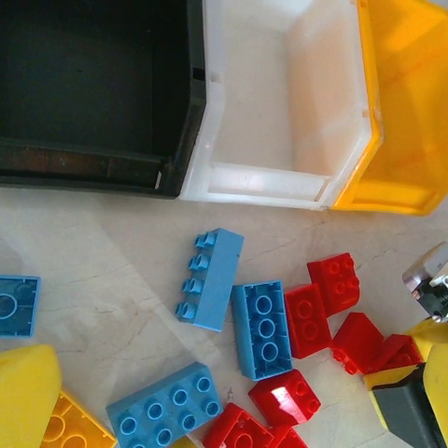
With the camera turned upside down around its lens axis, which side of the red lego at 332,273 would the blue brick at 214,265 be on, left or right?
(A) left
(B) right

(B)

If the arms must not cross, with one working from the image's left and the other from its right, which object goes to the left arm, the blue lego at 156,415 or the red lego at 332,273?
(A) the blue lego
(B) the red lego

(A)

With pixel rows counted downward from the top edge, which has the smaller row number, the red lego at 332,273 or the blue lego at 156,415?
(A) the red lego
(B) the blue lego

(A)

